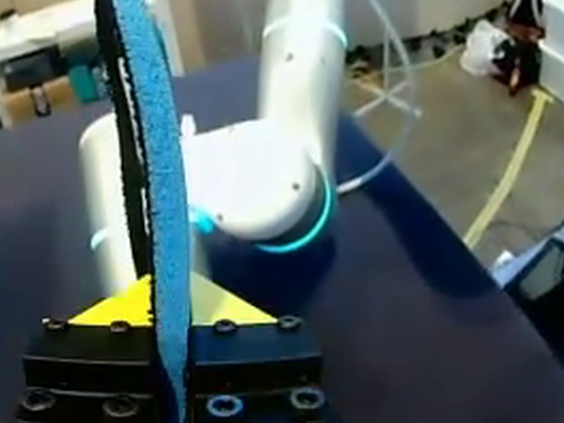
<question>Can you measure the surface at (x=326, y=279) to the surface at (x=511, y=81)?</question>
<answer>Approximately 201.5 centimetres.</answer>
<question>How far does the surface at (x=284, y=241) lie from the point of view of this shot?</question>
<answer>Roughly 42.2 centimetres from the viewpoint.</answer>
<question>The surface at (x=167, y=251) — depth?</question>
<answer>The depth is 8.8 centimetres.</answer>
